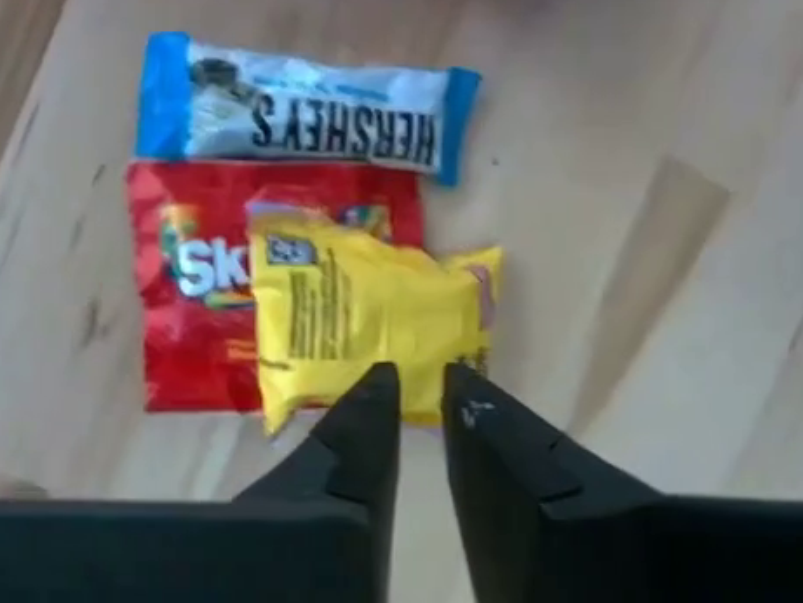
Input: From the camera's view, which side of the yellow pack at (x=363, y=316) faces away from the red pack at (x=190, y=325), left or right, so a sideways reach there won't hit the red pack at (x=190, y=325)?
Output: right
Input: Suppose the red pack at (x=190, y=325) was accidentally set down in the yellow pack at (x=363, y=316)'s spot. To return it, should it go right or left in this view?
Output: left
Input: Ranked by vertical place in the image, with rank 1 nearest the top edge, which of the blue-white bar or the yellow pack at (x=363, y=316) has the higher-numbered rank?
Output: the yellow pack
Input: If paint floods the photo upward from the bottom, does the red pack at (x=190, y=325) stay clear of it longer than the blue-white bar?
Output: no
